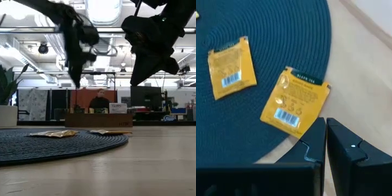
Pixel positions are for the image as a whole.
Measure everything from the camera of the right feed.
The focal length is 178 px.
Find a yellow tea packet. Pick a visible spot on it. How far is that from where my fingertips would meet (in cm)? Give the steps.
Where the fingertips would meet: pixel (328, 126), depth ≈ 10.9 cm
Yellow tea packet: pixel (295, 100), depth ≈ 21.4 cm
Forward = object depth - fingertip depth = 21.4 - 10.9 = 10.5 cm
Right of the fingertips ≈ -3.0 cm
Down from the fingertips ≈ -1.4 cm
Distance = √(forward² + right² + down²) = √(10.5² + (-3.0)² + (-1.4)²) = 11.0 cm
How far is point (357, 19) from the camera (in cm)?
22.9
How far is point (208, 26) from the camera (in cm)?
27.0
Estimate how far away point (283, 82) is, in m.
0.223
